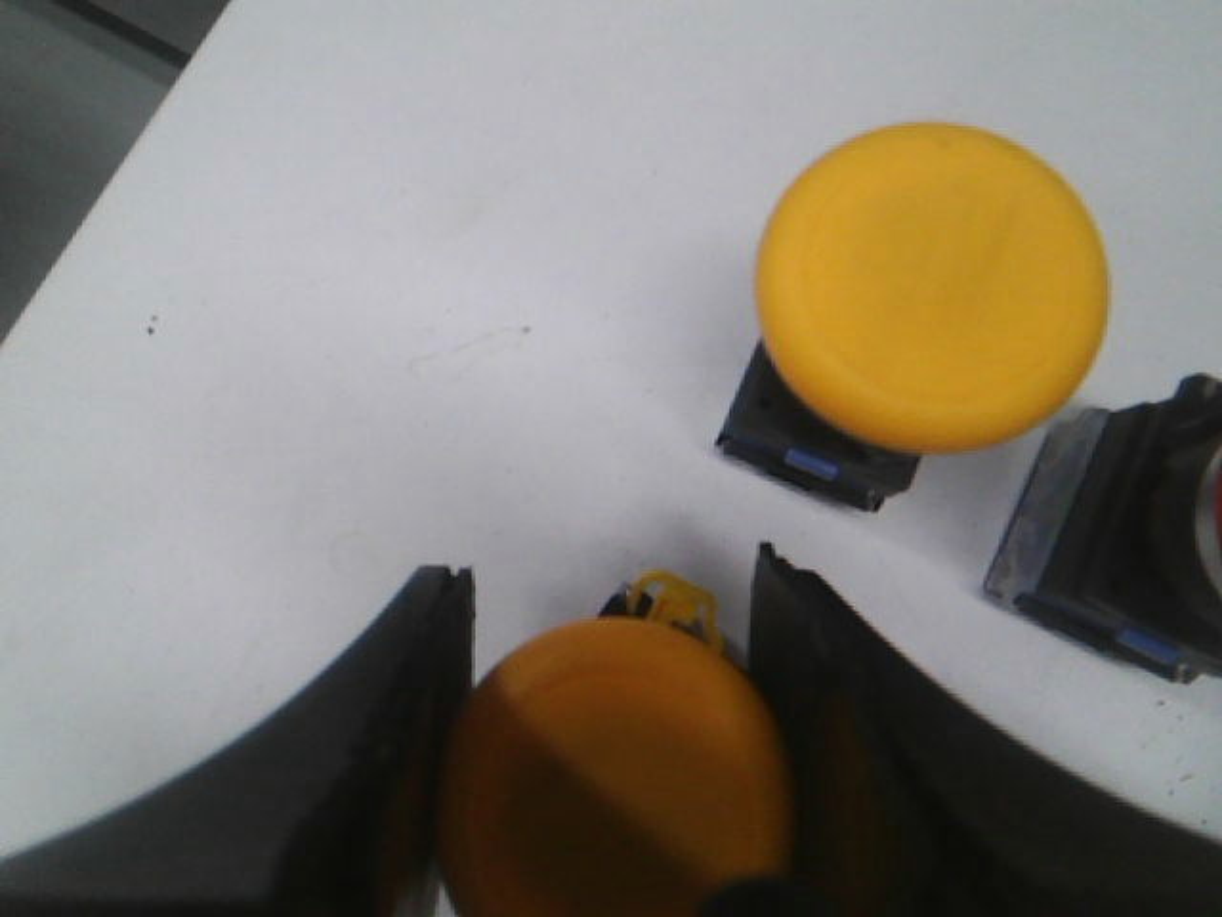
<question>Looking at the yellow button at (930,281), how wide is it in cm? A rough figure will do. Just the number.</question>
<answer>4</answer>
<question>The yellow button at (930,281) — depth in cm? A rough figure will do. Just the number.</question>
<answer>10</answer>
